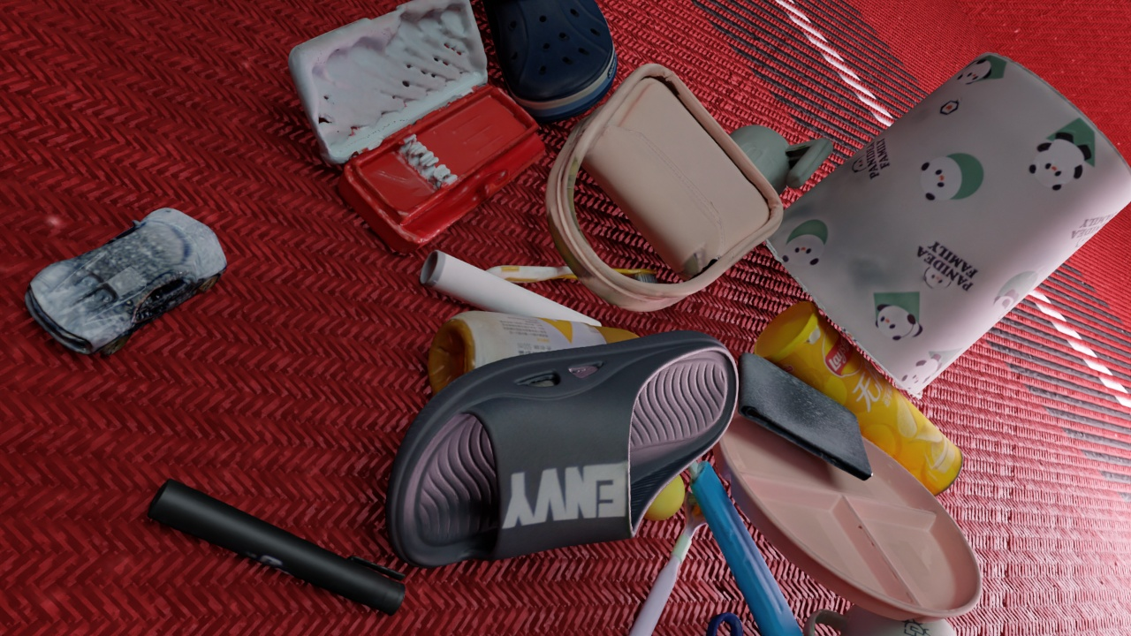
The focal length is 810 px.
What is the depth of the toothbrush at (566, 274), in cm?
64.6
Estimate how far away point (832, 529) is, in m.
0.617
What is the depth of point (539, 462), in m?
0.436
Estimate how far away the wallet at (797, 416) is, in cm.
67.9
